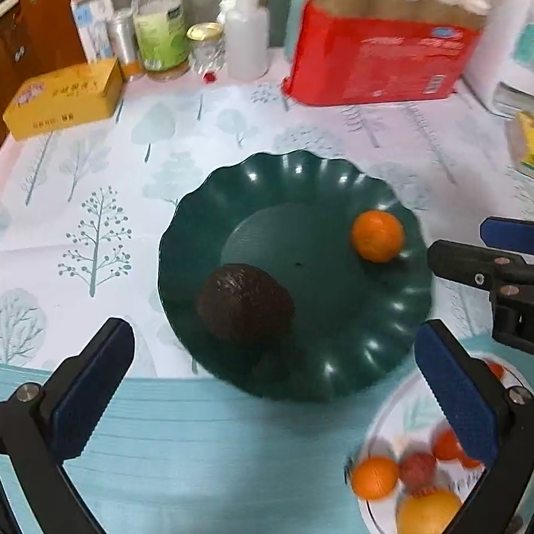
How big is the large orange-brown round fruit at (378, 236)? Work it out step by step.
Physical span: about 4.5 cm
Edges: (378, 210), (378, 262)
Span in the image = 262 - 210 = 52 px
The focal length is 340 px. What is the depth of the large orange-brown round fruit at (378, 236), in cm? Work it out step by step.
Depth = focal length * physical span / span in the image = 340 * 4.5 / 52 = 29.4 cm
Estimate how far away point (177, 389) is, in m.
0.237
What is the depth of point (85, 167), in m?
0.361
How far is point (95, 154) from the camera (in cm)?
37.2
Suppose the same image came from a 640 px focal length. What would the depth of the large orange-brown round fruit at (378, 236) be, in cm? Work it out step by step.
Depth = focal length * physical span / span in the image = 640 * 4.5 / 52 = 55.4 cm
